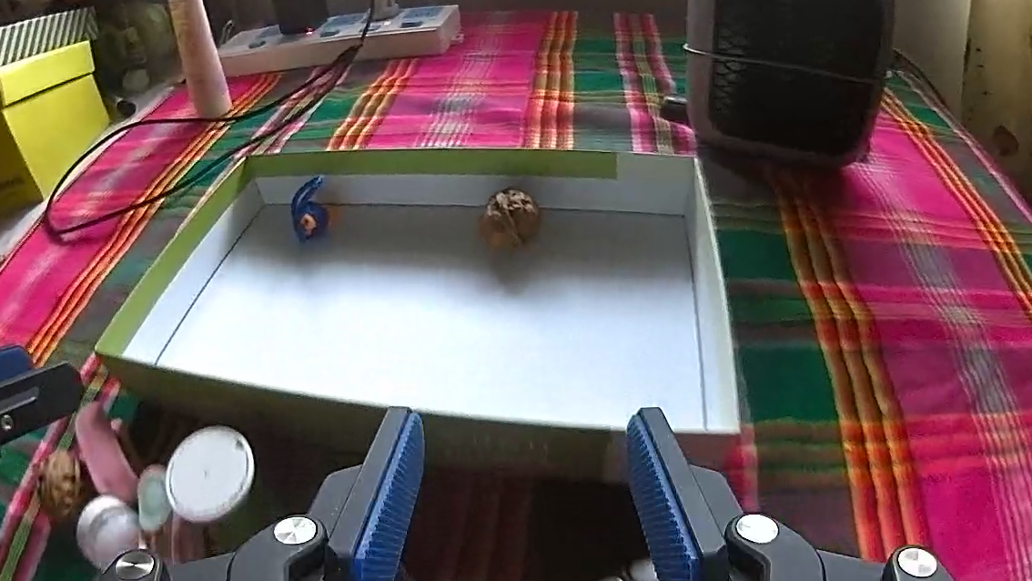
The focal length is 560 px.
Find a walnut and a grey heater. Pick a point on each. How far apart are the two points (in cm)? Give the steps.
Walnut: at (510, 218), depth ≈ 24.5 cm
Grey heater: at (788, 54), depth ≈ 25.5 cm
Difference in the image plane ≈ 17.3 cm
Depth difference = 25.5 - 24.5 = 1.0 cm
Total distance = sqrt(difference in the image plane^2 + depth difference^2) = sqrt(17.3^2 + 1.0^2) = 17.3 cm
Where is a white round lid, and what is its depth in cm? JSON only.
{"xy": [210, 473], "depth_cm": 15.0}
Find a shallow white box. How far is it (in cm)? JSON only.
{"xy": [433, 327], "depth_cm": 22.8}
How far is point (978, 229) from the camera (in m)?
0.255
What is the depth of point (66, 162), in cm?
39.2
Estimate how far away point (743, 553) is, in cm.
7.1
